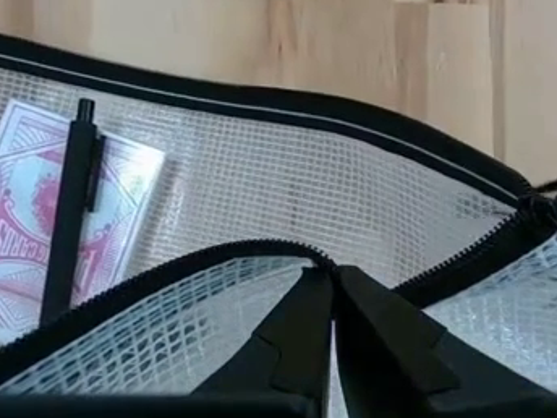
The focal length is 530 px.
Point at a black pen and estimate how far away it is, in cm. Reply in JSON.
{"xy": [72, 208], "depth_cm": 21.9}
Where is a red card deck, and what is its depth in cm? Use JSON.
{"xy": [34, 224], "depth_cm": 22.0}
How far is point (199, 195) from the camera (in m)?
0.226
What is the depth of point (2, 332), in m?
0.217
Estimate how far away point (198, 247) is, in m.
0.225
